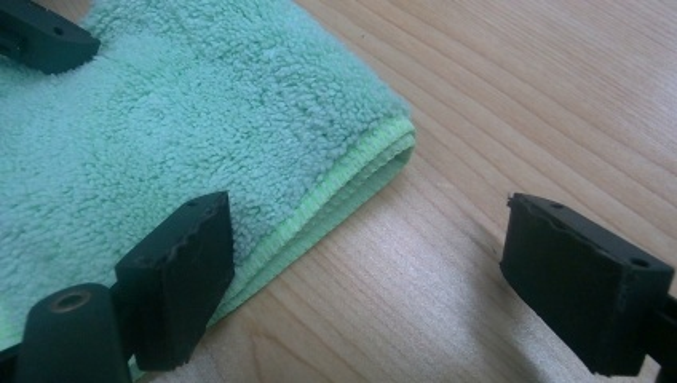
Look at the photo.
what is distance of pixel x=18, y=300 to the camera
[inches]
3 inches
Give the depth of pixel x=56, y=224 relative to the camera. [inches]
4 inches
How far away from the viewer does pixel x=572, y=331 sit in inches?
3 inches
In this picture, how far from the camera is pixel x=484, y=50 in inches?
6 inches
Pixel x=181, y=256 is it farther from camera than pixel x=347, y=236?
no
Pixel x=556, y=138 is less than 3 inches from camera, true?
no
